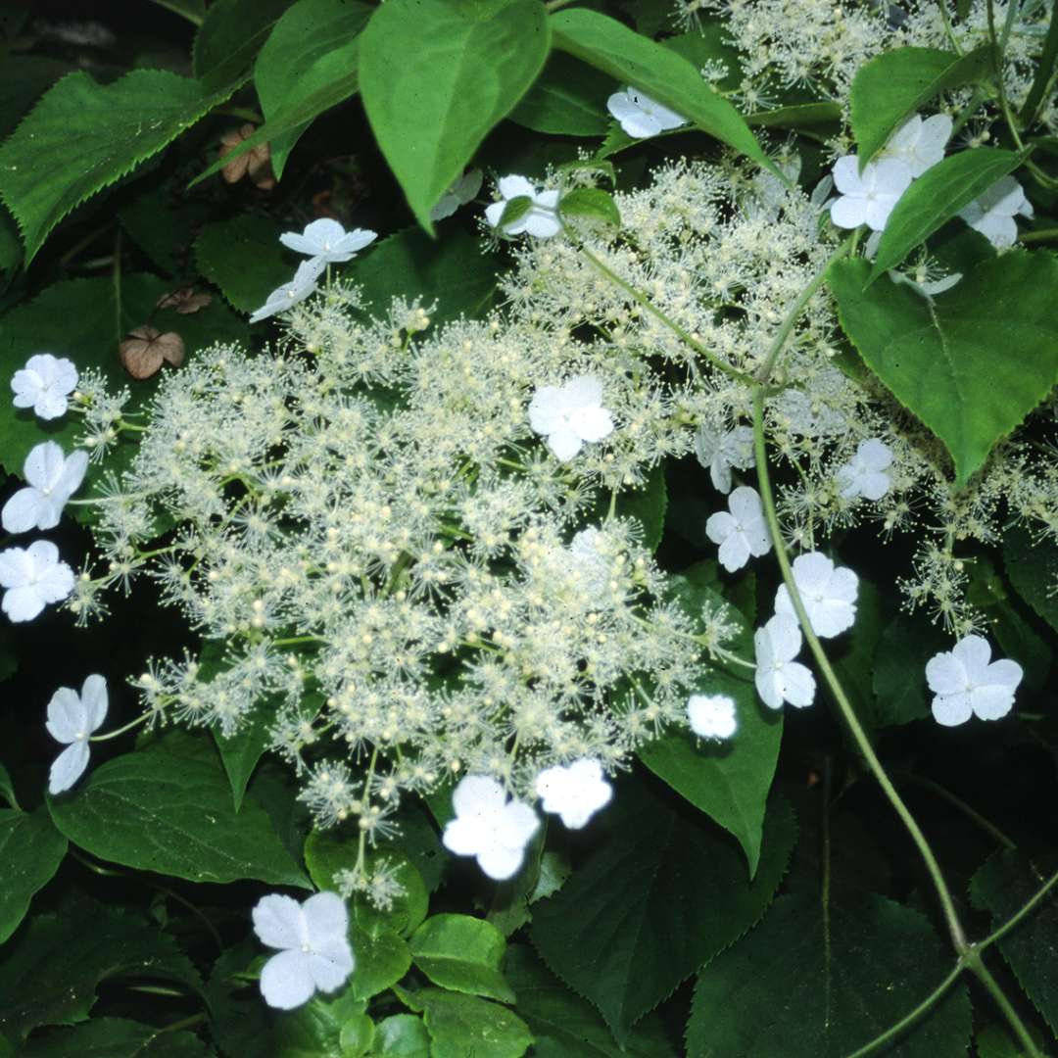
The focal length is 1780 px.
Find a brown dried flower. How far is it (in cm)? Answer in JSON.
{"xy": [150, 352], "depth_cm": 52.6}
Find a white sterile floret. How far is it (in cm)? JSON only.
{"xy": [74, 729], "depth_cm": 47.6}
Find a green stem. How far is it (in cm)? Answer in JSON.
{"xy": [838, 689], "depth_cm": 46.4}
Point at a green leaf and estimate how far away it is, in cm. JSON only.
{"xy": [655, 903], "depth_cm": 50.8}
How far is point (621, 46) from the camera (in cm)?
42.9
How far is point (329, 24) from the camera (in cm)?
49.2
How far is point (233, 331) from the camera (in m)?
0.545
